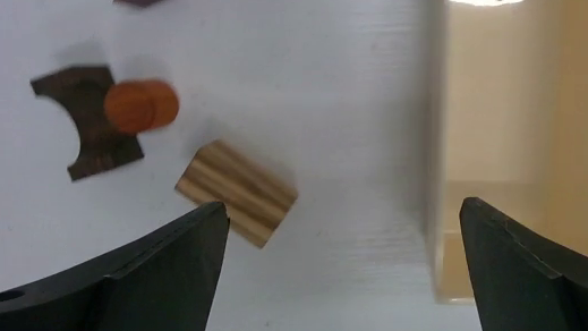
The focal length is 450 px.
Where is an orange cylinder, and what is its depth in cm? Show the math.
Position in the image: (142, 103)
Opposite edges: (140, 81), (143, 132)
Size in the image = sqrt((143 - 140)^2 + (132 - 81)^2) = 51 px
True size: about 2.7 cm
Depth = focal length * true size / size in the image = 450 * 2.7 / 51 = 23.8 cm
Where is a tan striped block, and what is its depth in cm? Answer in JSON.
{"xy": [237, 193], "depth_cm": 24.3}
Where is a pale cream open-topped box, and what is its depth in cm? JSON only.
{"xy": [531, 92], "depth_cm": 25.1}
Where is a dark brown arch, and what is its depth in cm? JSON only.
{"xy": [92, 118], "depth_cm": 25.6}
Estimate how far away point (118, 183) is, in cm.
27.6
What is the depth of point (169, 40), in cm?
25.8
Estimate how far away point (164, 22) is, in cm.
25.6
